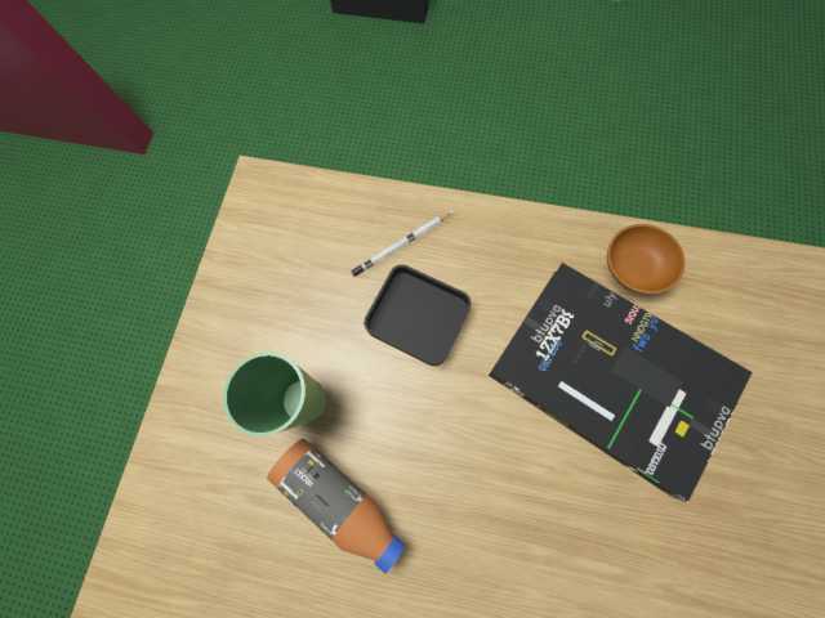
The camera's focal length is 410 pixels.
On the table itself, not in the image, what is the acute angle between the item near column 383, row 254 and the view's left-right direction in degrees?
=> Around 33°.
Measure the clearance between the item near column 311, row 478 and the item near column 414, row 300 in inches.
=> Around 5 inches.
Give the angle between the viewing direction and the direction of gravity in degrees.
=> Around 16°.
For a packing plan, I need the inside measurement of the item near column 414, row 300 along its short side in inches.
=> Around 3 inches.
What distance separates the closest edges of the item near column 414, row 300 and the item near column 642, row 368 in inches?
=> Around 2 inches.
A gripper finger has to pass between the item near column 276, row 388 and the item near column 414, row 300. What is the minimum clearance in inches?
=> Around 3 inches.
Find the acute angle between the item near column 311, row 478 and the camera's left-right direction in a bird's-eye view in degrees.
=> Around 39°.
